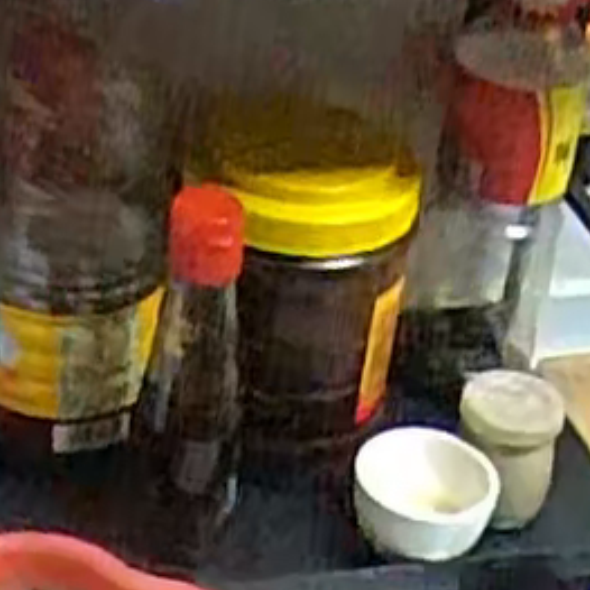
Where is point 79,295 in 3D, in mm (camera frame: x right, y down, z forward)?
(-108, 0, 735)

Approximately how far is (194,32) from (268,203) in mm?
94

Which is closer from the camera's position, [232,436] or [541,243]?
[232,436]

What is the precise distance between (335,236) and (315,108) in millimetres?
73

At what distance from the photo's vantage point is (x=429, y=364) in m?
0.931

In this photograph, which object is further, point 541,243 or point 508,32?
point 541,243

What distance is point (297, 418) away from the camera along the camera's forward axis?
2.635 ft

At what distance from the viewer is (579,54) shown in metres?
0.860

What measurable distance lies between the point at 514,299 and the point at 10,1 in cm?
40.4

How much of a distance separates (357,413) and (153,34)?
0.255 meters

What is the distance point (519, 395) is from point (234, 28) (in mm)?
264

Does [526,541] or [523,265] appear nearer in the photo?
[526,541]

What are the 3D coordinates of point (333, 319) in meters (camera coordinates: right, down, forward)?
(0.020, 0.013, 0.772)

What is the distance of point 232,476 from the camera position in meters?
0.751

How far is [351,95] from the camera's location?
759mm

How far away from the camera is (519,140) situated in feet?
2.635

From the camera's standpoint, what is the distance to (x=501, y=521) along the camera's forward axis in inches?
30.12

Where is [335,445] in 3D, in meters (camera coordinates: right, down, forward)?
(0.022, 0.083, 0.815)

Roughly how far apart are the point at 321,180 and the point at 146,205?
8.7cm

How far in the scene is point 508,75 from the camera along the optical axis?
85.0 cm

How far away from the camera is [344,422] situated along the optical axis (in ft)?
2.662
